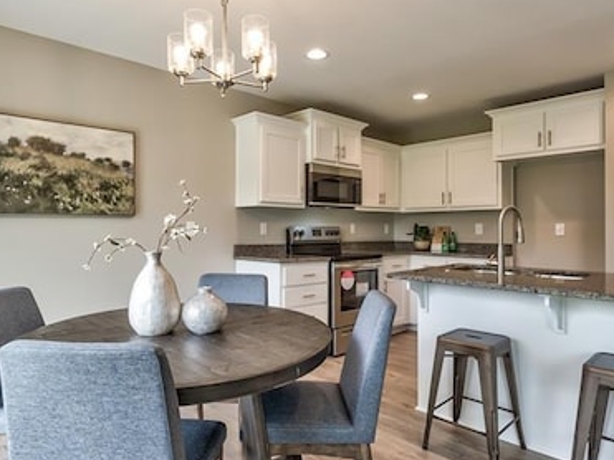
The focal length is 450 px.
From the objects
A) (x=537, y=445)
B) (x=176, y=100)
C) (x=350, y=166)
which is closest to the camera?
(x=537, y=445)

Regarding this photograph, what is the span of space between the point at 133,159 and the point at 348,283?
215 centimetres

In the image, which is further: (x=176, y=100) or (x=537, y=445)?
(x=176, y=100)

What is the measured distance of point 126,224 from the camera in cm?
328

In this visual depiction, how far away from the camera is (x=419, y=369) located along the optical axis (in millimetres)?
2826

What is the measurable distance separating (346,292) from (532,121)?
2.28 meters

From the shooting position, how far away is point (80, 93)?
3059mm

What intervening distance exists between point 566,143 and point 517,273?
1741 mm

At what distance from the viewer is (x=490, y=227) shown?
4.95m

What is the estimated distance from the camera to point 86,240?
3097mm

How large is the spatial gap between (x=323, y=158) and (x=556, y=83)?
2.12 metres

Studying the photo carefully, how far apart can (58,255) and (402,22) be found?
269cm

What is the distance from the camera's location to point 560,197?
176 inches

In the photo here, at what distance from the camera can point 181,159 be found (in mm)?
3621

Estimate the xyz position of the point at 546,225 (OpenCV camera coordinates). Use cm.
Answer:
(244, -4, 457)

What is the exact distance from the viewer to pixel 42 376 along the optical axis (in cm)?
100

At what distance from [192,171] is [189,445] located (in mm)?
2662

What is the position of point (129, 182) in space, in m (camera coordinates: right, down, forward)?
(-1.31, -0.35, 3.27)

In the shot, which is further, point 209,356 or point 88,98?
point 88,98

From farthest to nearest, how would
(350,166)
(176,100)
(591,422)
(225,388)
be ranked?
(350,166) → (176,100) → (591,422) → (225,388)

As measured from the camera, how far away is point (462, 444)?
2428 millimetres

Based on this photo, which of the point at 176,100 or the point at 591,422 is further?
the point at 176,100

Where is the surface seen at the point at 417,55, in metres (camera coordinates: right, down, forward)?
(0.81, -1.28, 3.26)
